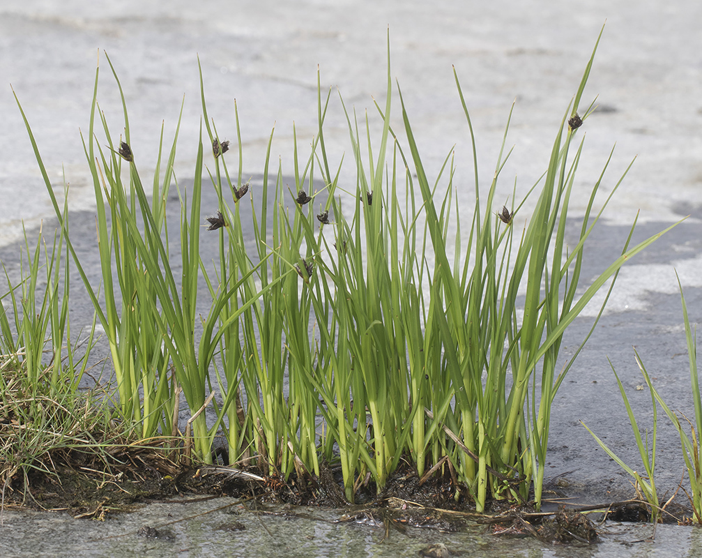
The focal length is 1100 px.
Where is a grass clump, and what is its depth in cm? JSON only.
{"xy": [344, 305], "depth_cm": 80.6}
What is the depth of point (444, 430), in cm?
83.3
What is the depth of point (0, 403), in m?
0.87
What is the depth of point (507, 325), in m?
0.81
